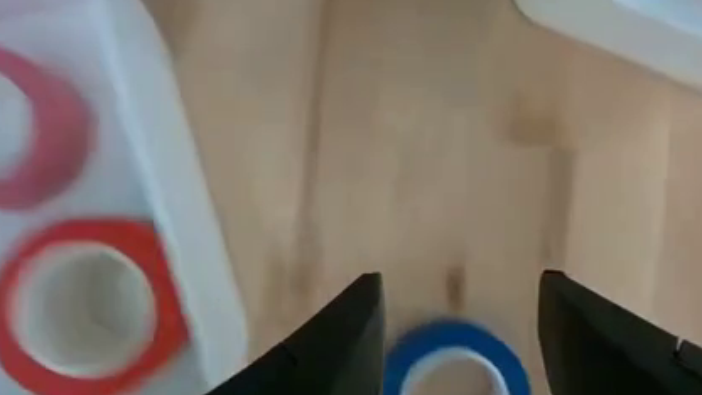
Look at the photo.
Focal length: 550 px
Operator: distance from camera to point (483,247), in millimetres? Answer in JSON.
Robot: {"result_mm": 238}
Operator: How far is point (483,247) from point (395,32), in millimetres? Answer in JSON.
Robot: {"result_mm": 104}
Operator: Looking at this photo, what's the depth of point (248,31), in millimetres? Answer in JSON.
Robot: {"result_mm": 251}
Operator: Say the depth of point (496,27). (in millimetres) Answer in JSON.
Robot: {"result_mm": 247}
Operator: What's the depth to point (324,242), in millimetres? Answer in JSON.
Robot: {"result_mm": 240}
